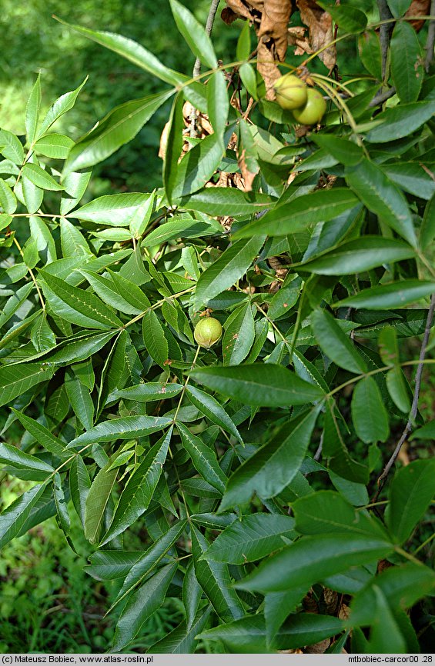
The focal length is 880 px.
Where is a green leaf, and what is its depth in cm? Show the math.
Position in the image: (314, 561)
Edge pixels: (235, 584), (385, 541)
Apparent span = sqrt((385 - 235)**2 + (584 - 541)**2) = 156 px
Real span ~ 11.6 cm
Depth = focal length * real span / apparent span = 880 * 11.6 / 156 = 65.4 cm
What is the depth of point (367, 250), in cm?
68.1
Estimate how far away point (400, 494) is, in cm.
70.4
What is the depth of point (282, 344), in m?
0.886
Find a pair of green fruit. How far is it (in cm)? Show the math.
Position in the image: (299, 99)
Edge pixels: (277, 79), (321, 118)
Apparent span = sqrt((321 - 277)**2 + (118 - 79)**2) = 59 px
Real span ~ 5.0 cm
Depth = focal length * real span / apparent span = 880 * 5.0 / 59 = 74.6 cm
